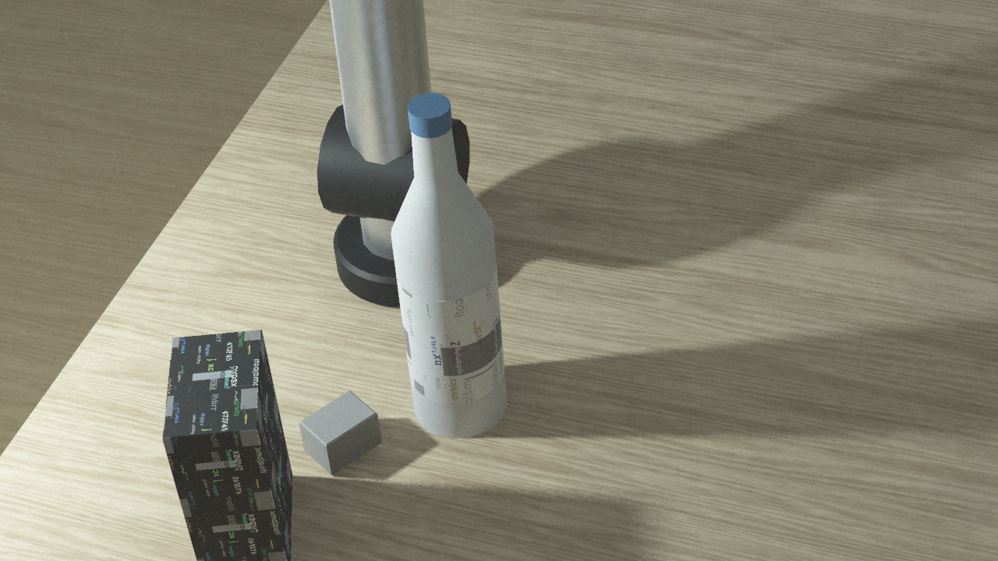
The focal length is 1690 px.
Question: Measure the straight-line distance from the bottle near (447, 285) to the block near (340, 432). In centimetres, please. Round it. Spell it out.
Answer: sixteen centimetres

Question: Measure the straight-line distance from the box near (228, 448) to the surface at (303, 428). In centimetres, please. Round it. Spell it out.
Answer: seventeen centimetres

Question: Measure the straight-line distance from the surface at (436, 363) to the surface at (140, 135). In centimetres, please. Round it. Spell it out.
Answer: one hundred sixty centimetres

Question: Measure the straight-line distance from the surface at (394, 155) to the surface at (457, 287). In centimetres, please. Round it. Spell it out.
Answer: nineteen centimetres

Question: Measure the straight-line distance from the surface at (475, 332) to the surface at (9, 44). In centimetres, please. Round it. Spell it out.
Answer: one hundred ninety-seven centimetres

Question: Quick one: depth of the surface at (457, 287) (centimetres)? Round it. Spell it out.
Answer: one hundred twenty-four centimetres

